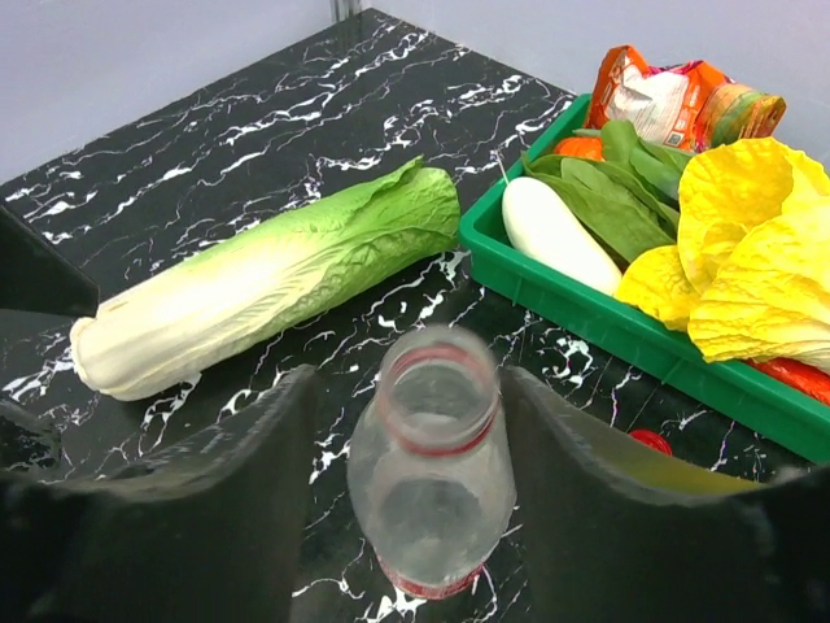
Q1. If you read the photo like a line of Hebrew text, does the green tray at (x=754, y=399) come after or before the middle?
A: after
B: before
A1. B: before

Q2. Rotate the picture 90 degrees anticlockwise: which edge, top or bottom, is the green tray at (x=754, y=399) now closer to?
A: top
B: bottom
A2. A: top

